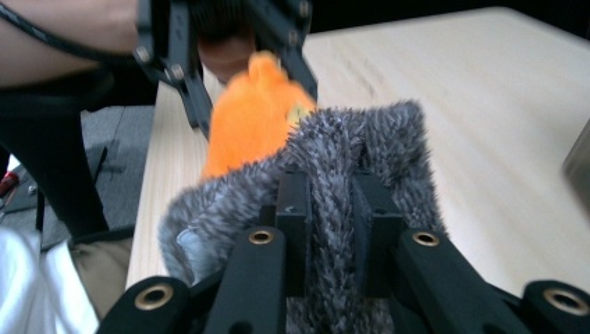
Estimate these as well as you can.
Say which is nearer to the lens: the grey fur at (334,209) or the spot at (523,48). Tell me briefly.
I'd say the grey fur at (334,209).
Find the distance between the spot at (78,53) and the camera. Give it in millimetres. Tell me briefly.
Looks like 300 millimetres.
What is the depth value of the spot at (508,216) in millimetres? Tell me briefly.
That's 234 millimetres.
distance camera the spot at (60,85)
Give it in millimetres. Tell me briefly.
I'd say 315 millimetres.
